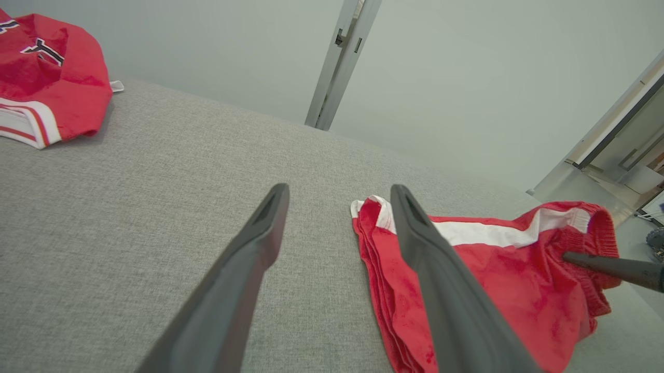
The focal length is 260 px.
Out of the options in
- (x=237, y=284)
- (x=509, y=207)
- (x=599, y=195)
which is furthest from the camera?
(x=599, y=195)

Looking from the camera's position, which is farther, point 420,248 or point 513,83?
point 513,83

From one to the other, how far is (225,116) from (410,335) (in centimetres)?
32.8

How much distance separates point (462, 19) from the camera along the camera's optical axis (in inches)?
24.87

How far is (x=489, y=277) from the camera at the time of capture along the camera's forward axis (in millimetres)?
257

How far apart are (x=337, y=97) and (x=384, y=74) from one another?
139 mm

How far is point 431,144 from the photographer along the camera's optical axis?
855 millimetres

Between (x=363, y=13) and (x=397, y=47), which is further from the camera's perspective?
(x=397, y=47)

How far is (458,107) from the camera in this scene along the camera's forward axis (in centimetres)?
78.4

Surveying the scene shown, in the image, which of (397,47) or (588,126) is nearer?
(397,47)

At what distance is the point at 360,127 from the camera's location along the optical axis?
77.4 cm

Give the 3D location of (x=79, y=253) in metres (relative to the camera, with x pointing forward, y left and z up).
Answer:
(0.153, 0.160, -0.046)

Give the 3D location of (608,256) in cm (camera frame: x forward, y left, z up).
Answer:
(25.5, -29.1, -8.1)

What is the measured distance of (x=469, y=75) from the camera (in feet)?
2.383

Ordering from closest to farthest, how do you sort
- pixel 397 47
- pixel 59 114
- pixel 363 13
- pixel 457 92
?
pixel 59 114 → pixel 363 13 → pixel 397 47 → pixel 457 92

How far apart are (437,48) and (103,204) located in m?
0.754

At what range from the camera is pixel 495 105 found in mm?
804

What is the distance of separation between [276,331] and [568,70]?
107.9 cm

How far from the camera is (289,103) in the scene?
2.275 ft

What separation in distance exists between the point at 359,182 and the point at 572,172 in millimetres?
4298

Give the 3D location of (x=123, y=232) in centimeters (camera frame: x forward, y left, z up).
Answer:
(17.2, 14.6, -3.7)

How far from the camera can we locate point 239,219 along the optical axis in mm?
215

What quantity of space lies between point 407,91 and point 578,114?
690mm
